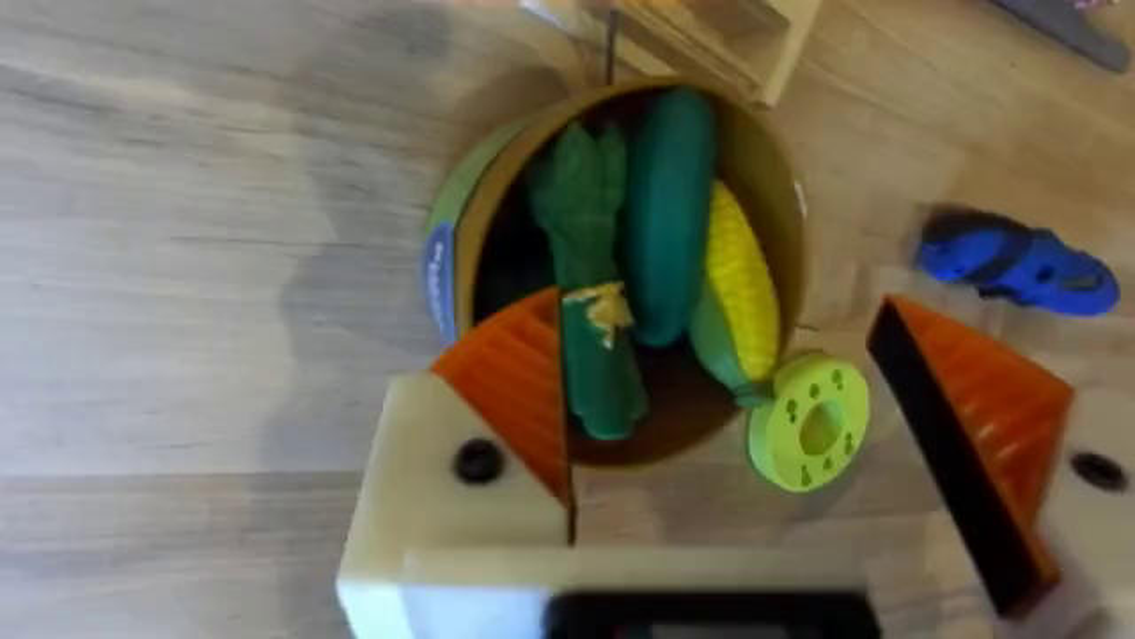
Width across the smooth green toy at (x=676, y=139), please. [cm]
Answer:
~2.8 centimeters
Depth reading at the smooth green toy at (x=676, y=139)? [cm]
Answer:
~20.4 centimeters
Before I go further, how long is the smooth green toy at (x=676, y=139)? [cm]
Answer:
~8.9 centimeters
